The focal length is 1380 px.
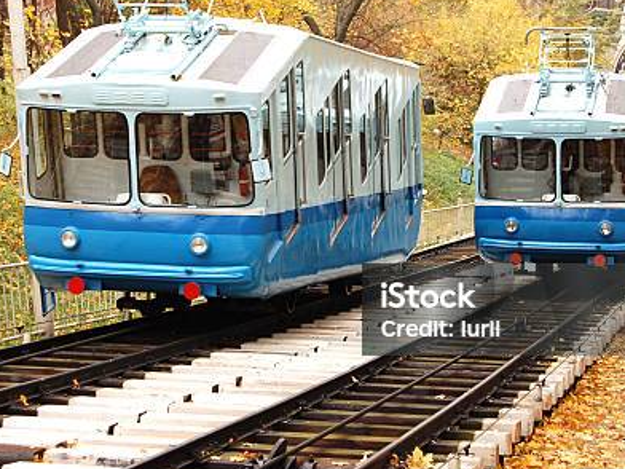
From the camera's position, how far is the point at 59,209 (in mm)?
14967

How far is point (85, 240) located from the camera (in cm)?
1483

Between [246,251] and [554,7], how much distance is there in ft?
213

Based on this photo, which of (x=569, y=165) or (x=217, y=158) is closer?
(x=217, y=158)

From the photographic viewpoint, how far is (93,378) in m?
13.1

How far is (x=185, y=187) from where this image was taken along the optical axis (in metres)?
14.8

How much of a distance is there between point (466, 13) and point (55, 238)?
47478 millimetres

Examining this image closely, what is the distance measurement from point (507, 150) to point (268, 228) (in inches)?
322

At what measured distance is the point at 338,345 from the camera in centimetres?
1599

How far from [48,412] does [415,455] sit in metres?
3.27

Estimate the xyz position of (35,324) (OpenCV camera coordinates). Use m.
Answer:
(-3.42, 1.11, 17.04)

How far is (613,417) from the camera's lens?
1334 cm

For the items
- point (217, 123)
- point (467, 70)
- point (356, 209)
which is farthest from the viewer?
point (467, 70)

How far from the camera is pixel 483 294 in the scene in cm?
2175

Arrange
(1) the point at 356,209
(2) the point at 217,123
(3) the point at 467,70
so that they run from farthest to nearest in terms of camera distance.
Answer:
(3) the point at 467,70, (1) the point at 356,209, (2) the point at 217,123

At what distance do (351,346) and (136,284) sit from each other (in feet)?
8.75

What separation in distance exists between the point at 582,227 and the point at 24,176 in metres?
9.42

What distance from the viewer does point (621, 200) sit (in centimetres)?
2112

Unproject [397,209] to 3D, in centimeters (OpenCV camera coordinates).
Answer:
(132, -38, 2137)

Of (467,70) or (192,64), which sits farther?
(467,70)

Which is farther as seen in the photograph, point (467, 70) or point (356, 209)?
point (467, 70)

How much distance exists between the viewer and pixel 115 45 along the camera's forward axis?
1551cm

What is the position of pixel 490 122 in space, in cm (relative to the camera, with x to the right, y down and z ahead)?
(279, -176, 2172)
